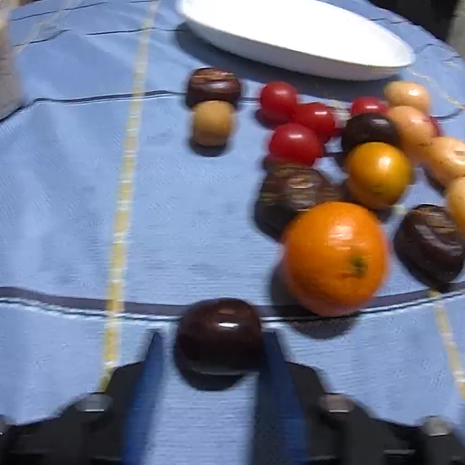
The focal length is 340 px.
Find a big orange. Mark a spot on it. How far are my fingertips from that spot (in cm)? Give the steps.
Where the fingertips would meet: pixel (212, 344), depth: about 13.1 cm
Big orange: pixel (334, 256), depth: about 11.4 cm
Ahead = object depth - fingertip depth = 11.4 - 13.1 = -1.7 cm
Right of the fingertips: about 4.3 cm
Down from the fingertips: about -3.5 cm
Total distance = sqrt(ahead^2 + right^2 + down^2) = sqrt((-1.7)^2 + 4.3^2 + (-3.5)^2) = 5.8 cm
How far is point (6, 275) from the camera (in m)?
0.141
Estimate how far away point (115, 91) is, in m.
0.233
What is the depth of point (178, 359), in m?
0.128
